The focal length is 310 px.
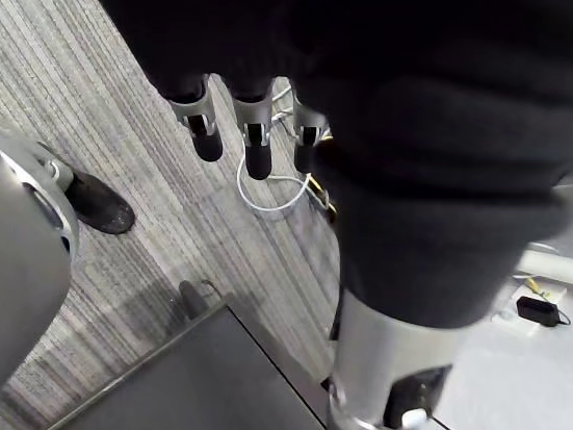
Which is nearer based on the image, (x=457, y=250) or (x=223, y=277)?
(x=457, y=250)

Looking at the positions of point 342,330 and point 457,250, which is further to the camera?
point 342,330

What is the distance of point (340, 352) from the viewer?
7.8cm

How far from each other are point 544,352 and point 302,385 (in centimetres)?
62.7

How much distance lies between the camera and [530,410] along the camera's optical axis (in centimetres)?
52.0

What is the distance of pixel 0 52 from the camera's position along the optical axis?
48.3cm

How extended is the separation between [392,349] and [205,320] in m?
0.345

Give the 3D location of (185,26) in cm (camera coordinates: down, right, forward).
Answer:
(-3.8, -2.0, 6.3)

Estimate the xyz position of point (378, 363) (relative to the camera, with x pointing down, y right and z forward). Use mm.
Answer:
(34, 21, 70)

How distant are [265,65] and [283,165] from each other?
62.3 centimetres

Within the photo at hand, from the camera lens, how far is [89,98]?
532mm

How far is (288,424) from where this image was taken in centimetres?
20.7

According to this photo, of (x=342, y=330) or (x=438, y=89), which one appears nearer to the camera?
(x=438, y=89)

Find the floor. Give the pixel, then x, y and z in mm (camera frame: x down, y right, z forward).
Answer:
(75, 72), at (-236, -350, 524)

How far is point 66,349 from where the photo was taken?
1.793 ft

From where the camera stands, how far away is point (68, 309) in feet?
1.776

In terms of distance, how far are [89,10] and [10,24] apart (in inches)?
4.60

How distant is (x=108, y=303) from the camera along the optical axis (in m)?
0.563
